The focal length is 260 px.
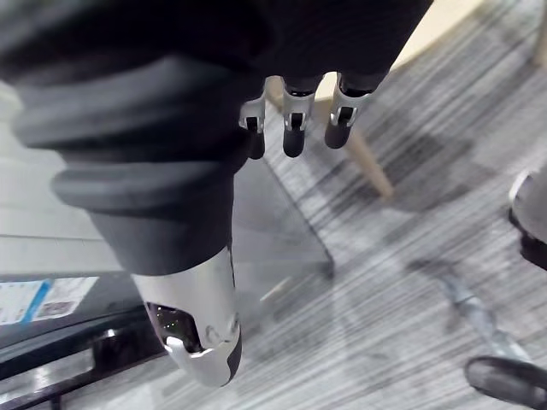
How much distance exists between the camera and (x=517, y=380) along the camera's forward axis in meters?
0.40

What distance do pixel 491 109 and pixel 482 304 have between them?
0.37 meters

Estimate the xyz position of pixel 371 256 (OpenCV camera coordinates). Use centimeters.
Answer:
(23.6, 9.5, 58.5)

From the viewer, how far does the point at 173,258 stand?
0.06 m

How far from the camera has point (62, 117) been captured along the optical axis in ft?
0.15

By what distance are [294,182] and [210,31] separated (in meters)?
0.70

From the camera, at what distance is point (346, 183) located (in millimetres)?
641

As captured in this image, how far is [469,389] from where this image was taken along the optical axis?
1.464 feet

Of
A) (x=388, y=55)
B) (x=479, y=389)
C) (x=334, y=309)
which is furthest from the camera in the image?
(x=334, y=309)

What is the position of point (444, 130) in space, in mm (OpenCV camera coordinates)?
(366, -175, 535)

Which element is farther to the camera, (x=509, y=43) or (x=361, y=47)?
(x=509, y=43)

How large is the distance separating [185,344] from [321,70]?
0.278 ft

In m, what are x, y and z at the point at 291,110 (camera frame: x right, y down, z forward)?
(0.014, -0.063, 0.156)

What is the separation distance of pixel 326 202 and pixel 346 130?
520mm

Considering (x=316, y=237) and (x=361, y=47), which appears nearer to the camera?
(x=361, y=47)

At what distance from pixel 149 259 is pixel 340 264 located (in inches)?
23.97

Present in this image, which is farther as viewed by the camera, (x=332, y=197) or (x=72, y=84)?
(x=332, y=197)

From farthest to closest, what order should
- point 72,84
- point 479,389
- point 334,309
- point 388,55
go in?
point 334,309
point 479,389
point 388,55
point 72,84

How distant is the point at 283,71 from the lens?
6.2 cm

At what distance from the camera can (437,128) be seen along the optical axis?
54.2 centimetres

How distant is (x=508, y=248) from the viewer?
17.74 inches

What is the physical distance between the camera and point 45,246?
0.756ft

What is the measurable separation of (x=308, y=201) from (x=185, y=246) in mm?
650
